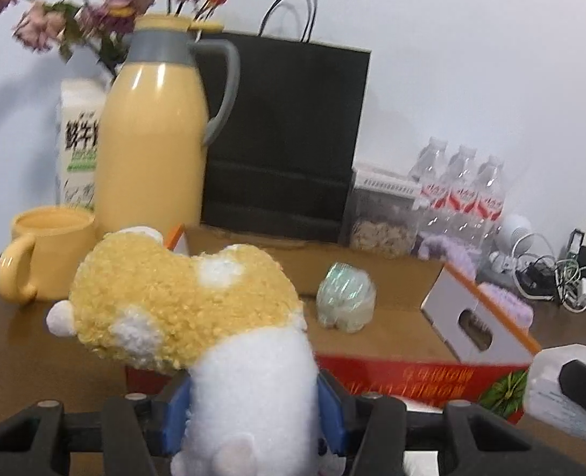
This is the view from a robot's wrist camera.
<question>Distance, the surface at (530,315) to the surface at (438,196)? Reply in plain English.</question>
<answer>I'd say 28.4 cm.</answer>
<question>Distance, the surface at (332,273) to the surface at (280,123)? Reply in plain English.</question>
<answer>I'd say 26.2 cm.</answer>
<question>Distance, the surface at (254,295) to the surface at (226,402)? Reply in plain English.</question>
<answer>I'd say 4.2 cm.</answer>
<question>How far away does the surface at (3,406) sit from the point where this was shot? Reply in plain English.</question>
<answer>The surface at (3,406) sits about 21.1 cm away.</answer>
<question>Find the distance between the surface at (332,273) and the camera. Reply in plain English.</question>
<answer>41.7 cm.</answer>
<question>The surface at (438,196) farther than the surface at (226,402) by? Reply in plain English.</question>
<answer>The gap is 55.5 cm.</answer>
